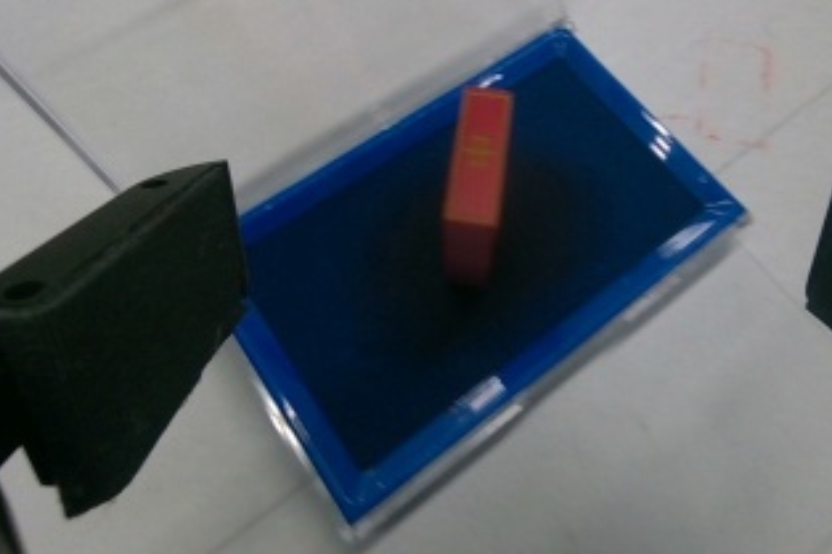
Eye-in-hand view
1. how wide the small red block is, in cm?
1.1
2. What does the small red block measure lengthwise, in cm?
4.8
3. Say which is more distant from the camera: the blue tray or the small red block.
blue tray
